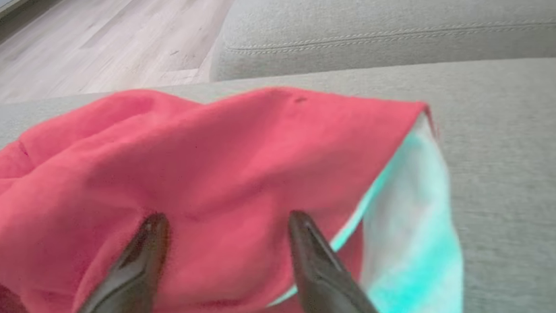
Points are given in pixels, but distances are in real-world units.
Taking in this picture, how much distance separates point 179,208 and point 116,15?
205.6cm

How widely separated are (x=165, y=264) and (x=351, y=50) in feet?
1.187

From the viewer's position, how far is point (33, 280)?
7.9 centimetres

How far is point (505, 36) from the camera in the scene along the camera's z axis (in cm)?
37.6

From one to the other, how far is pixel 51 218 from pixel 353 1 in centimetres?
42.2

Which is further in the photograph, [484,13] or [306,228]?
[484,13]

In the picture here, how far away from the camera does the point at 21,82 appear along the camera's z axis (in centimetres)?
134.7

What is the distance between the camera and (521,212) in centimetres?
14.7

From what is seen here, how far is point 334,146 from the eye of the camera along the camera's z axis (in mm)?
97

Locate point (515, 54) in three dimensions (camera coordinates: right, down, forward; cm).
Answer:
(23.6, -10.0, 38.0)

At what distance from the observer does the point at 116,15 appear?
1.791 metres

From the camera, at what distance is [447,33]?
38.3 centimetres

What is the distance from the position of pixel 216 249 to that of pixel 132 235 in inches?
0.98

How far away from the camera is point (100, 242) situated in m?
0.087

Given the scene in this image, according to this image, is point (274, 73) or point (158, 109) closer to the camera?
point (158, 109)

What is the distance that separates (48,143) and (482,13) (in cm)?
41.5

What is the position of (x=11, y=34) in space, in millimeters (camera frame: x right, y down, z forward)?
(-1679, -790, 1930)

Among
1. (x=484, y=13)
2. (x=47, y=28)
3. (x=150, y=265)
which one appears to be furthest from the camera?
(x=47, y=28)

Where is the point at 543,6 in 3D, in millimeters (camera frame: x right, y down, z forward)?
(256, -145, 373)

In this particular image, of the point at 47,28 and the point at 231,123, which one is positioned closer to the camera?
the point at 231,123

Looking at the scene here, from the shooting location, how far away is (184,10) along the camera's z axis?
162.6 centimetres

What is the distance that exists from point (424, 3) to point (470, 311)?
0.365 metres

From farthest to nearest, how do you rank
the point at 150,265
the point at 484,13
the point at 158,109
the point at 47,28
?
the point at 47,28 > the point at 484,13 > the point at 158,109 > the point at 150,265
